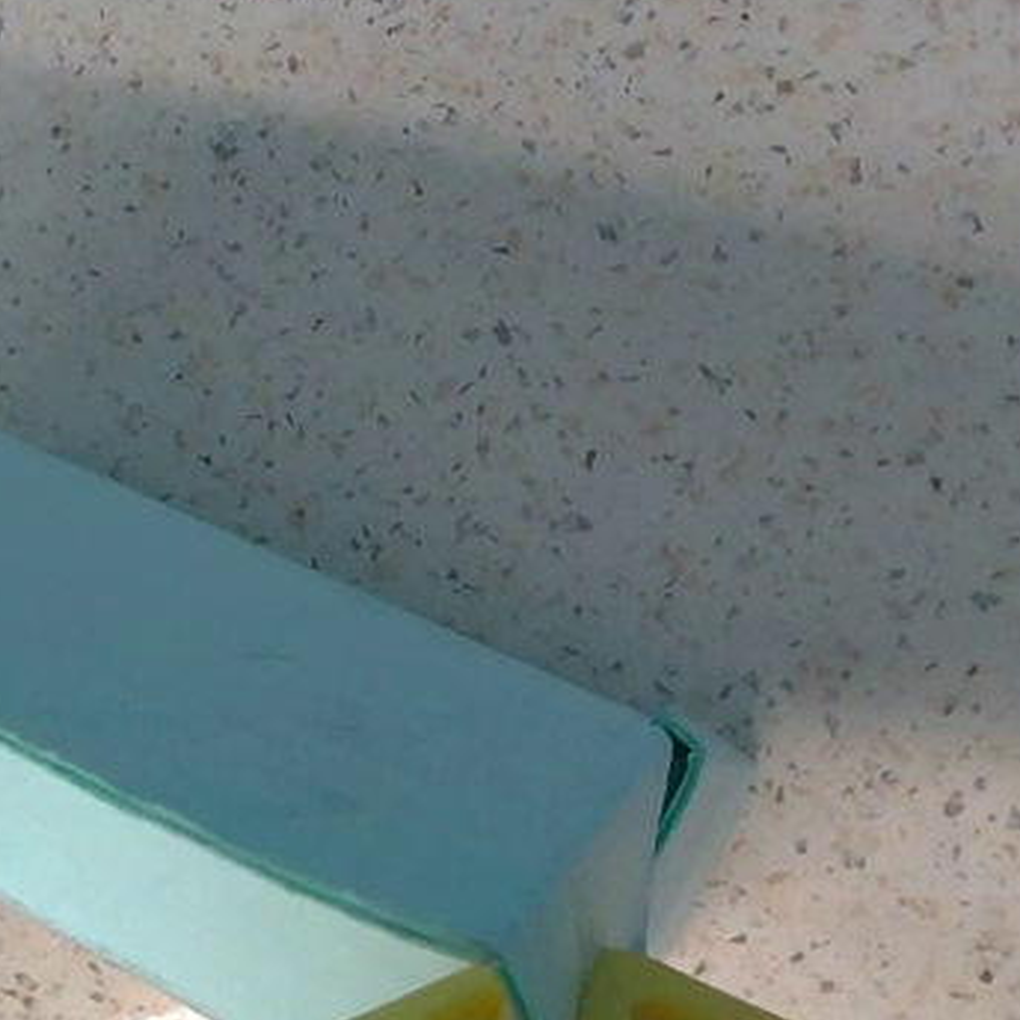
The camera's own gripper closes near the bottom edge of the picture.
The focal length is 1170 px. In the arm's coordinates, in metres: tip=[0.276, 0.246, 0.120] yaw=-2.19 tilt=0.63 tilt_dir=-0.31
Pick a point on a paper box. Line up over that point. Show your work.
Paper box: pixel (286, 796)
Where the gripper would land: (699, 875)
Offset right in the picture ≈ -0.027 m
Offset up in the picture ≈ 0.017 m
Picture right, in the arm's axes = (cos(yaw), sin(yaw)) = (cos(-2.19), sin(-2.19)) = (-0.580, -0.814)
Picture up, in the arm's axes = (-sin(yaw), cos(yaw)) = (0.814, -0.580)
Move = offset right × picture right + offset up × picture up = -0.027 × (-0.580, -0.814) + 0.017 × (0.814, -0.580) = (0.029, 0.012) m
Target = tip + move = (0.276, 0.246) + (0.029, 0.012) = (0.305, 0.258) m
Length of the move = √(0.029² + 0.012²) = 0.031 m
Lined up before moving (within 0.02 m)? 0.031 ≥ 0.02, so no
